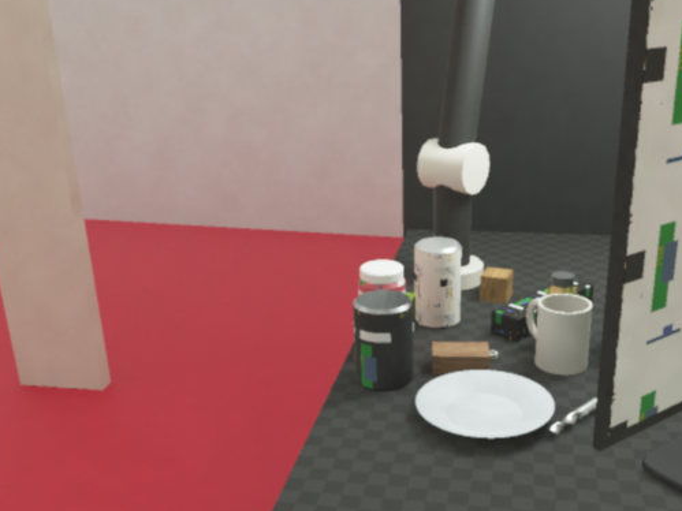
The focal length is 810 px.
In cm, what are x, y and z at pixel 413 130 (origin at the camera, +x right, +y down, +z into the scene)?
(14.1, -24.1, 158.2)

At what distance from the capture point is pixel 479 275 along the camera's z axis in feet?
4.324

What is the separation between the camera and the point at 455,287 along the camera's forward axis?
3.799 feet

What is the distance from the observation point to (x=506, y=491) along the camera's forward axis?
79.3 centimetres

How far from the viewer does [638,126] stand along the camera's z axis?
1.796 ft

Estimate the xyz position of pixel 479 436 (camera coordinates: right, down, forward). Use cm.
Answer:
(14.8, 19.4, 85.8)

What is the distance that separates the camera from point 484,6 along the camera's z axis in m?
1.228

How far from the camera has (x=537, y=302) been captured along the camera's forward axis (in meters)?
1.068

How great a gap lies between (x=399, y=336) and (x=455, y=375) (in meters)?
0.089

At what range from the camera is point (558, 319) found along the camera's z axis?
1.001 metres

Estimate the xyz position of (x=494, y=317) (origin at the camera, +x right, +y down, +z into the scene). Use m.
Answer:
(0.217, 0.088, 1.140)

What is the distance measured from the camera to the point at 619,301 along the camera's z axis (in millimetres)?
587

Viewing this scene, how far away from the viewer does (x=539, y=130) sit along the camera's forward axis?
153.0 centimetres
